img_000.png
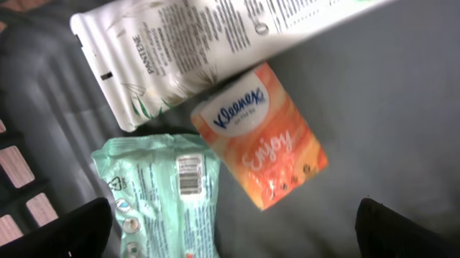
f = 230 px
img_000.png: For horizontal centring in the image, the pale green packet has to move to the right.
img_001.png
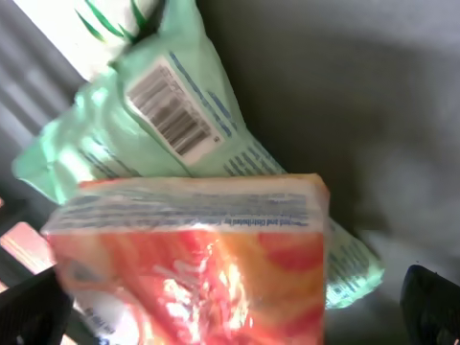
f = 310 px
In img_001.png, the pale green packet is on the left.
